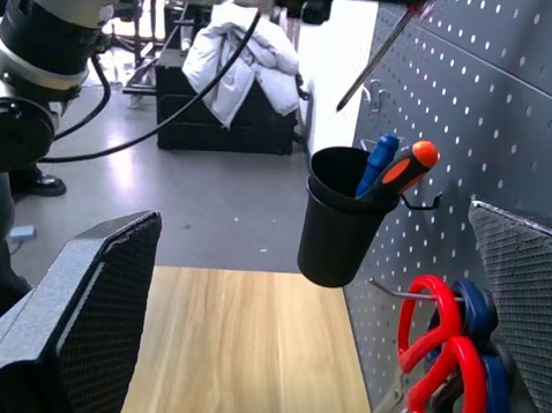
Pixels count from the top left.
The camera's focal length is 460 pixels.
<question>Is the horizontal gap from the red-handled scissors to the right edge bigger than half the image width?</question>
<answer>no</answer>
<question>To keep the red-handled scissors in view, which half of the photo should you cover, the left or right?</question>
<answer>left</answer>
